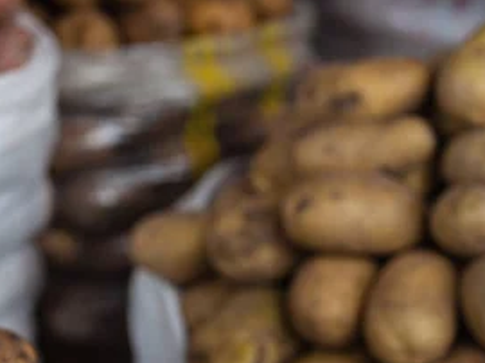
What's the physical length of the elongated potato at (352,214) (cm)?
Approx. 9.3 cm.

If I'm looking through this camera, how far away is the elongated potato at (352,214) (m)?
Approx. 1.141 m.

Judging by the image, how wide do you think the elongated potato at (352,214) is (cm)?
Approx. 5.1 cm.

